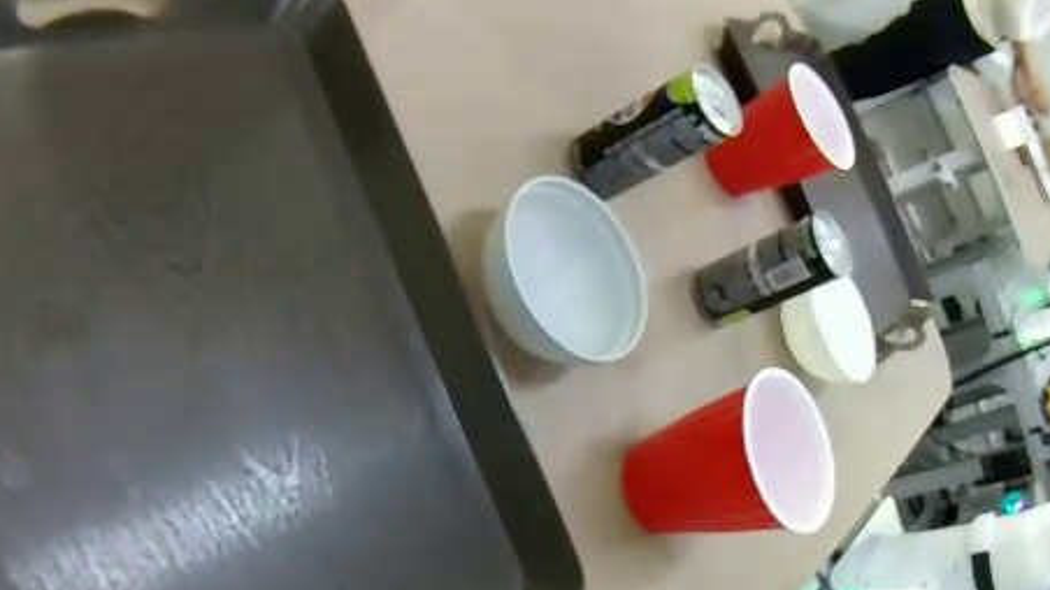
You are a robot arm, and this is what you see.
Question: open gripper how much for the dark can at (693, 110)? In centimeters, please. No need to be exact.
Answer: 5 centimeters

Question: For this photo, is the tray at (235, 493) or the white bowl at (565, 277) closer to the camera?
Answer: The tray

